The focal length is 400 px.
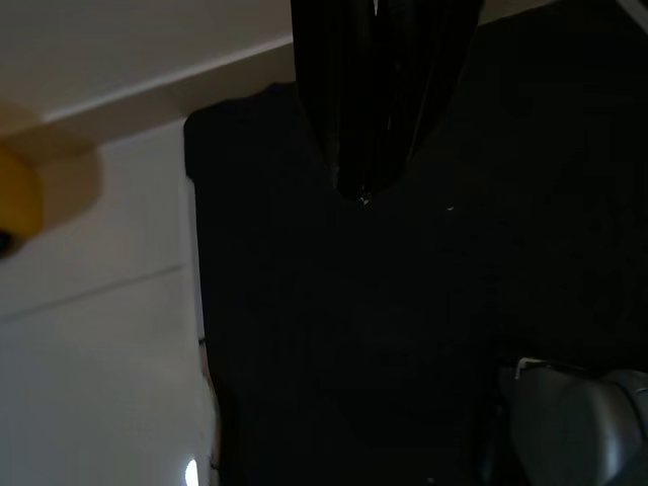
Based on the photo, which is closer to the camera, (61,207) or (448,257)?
(448,257)

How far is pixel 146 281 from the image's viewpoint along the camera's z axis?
0.66 metres

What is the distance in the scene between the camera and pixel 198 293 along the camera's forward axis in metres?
0.62

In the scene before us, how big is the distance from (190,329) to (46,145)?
532 millimetres

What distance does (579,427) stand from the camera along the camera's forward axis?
0.815 feet

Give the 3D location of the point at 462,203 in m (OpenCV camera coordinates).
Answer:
(0.202, -0.069, 0.588)

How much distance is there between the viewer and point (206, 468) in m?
0.51

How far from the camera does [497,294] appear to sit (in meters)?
0.53

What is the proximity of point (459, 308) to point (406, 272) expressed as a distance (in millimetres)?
85

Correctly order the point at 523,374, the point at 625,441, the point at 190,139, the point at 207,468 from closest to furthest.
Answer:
the point at 625,441
the point at 523,374
the point at 207,468
the point at 190,139

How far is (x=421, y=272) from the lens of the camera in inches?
22.16

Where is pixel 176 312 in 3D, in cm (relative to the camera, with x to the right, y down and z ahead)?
(-22.8, 9.6, 61.8)

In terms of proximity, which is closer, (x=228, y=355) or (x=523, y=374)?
(x=523, y=374)

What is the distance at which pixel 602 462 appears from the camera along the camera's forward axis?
0.737 feet

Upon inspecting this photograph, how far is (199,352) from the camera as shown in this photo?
0.58 m

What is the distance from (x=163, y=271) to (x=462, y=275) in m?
0.47

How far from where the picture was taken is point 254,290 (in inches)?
23.78

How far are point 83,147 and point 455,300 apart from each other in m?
0.78

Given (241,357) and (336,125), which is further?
(241,357)

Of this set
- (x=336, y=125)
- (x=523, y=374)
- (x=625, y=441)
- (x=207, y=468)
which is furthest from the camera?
(x=207, y=468)

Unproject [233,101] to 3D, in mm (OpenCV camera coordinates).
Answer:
(-175, -285, 770)

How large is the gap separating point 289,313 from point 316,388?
0.365 feet

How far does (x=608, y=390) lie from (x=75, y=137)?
928mm
